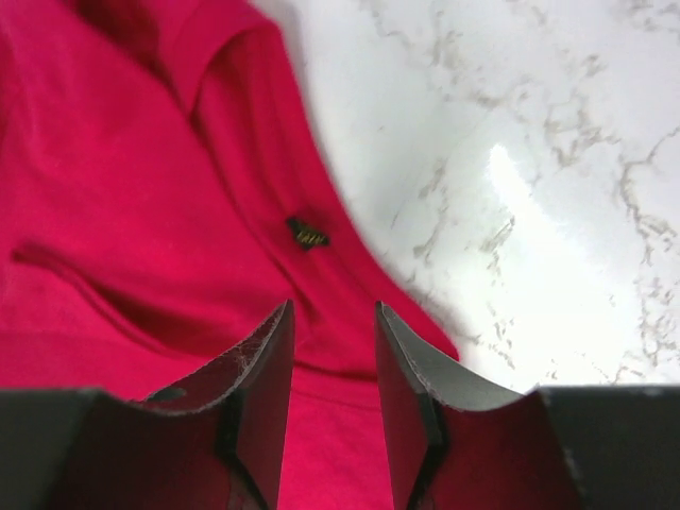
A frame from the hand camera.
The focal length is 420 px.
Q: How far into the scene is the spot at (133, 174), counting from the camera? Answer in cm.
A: roughly 18.6 cm
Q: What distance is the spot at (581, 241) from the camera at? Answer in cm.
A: roughly 15.5 cm
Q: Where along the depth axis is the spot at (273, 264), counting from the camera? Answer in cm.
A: roughly 18.6 cm
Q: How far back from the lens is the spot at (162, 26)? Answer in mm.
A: roughly 157 mm
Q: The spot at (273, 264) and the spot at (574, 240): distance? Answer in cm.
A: roughly 12.2 cm
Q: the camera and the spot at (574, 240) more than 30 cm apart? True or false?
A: false
